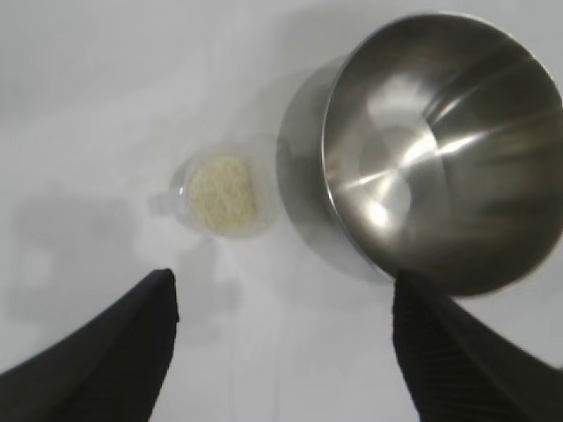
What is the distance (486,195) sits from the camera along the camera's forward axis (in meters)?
0.406

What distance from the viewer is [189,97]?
14.60 inches

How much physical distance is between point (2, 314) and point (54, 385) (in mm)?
311

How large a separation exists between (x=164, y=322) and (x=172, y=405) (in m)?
0.282

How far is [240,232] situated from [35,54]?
204 millimetres

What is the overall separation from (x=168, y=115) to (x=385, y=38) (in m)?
0.178

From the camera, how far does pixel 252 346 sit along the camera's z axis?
374mm

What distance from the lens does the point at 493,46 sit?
360mm

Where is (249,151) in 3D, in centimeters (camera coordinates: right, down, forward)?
(-3.2, -4.0, 38.3)

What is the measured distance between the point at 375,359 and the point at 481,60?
0.268 meters

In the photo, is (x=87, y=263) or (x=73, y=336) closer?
(x=73, y=336)

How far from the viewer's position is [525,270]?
33.3 cm

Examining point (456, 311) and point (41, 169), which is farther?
point (41, 169)

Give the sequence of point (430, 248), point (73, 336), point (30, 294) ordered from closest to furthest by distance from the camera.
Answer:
point (73, 336)
point (30, 294)
point (430, 248)

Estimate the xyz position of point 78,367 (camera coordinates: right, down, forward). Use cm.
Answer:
(-3.4, 2.8, 7.5)

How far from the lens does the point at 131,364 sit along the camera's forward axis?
9.1cm

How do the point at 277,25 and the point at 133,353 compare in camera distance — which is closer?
the point at 133,353

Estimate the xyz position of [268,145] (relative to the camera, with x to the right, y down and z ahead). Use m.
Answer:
(-0.016, -0.046, 0.388)

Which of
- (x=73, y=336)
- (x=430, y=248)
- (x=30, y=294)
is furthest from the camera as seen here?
(x=430, y=248)

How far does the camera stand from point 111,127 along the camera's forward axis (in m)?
0.353

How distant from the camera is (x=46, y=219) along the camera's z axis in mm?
337

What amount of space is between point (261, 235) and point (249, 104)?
0.111 metres

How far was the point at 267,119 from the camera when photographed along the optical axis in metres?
0.389
